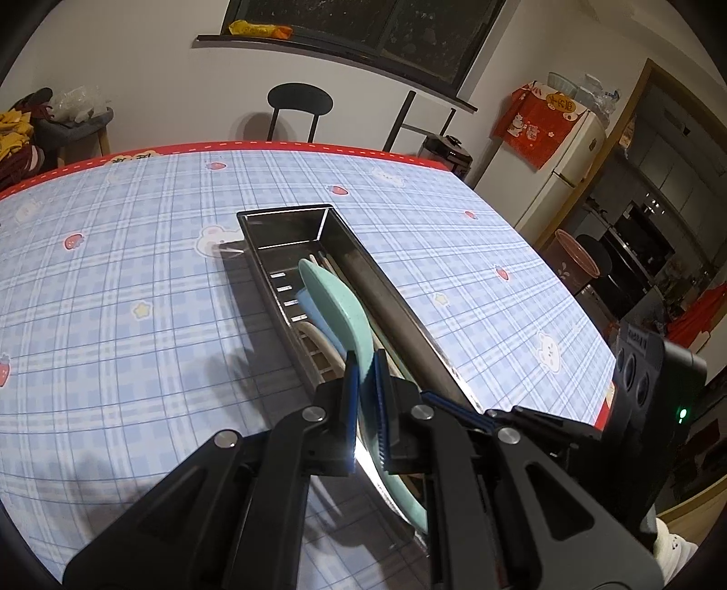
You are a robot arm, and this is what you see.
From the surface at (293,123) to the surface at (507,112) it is 143.9cm.
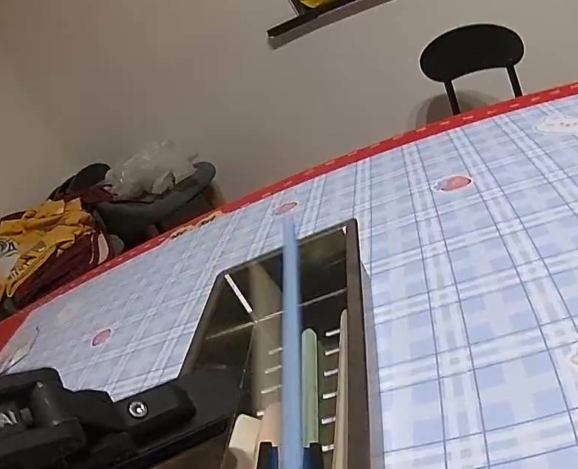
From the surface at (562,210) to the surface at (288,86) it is 105.0cm.
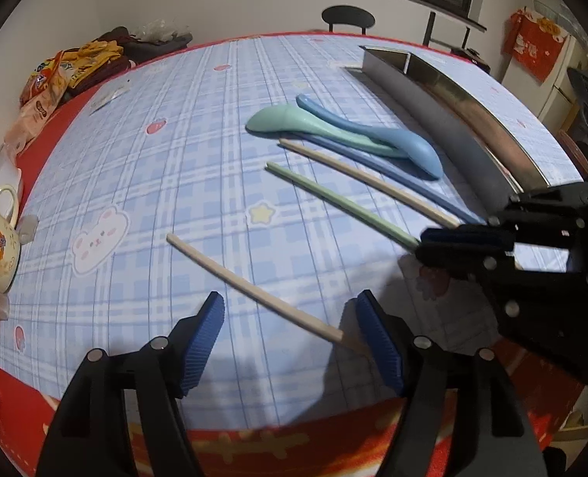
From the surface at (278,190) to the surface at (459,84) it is 44.3cm.
